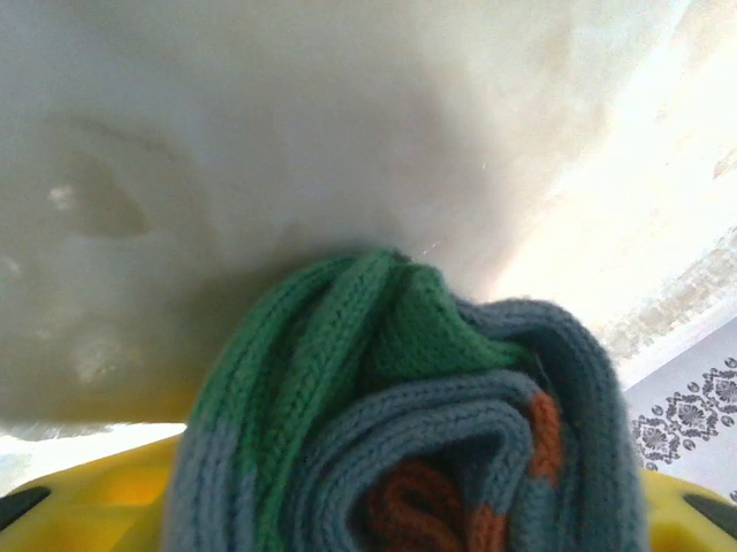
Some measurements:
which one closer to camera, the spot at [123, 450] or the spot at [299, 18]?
the spot at [299, 18]
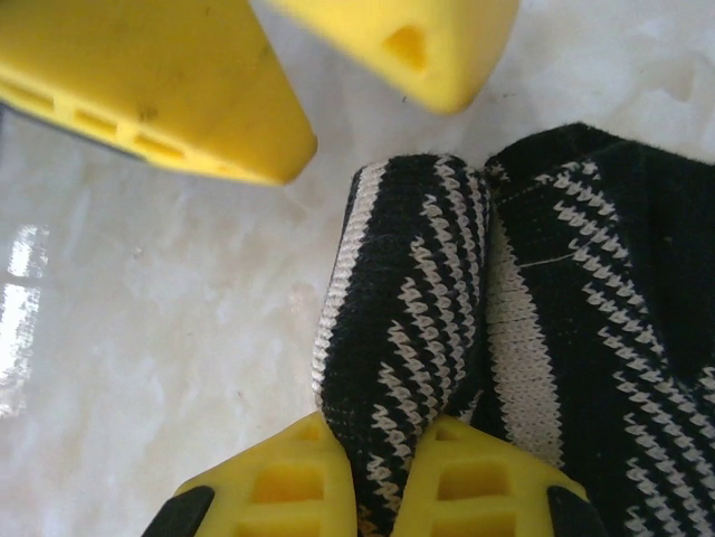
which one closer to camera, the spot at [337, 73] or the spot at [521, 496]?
the spot at [521, 496]
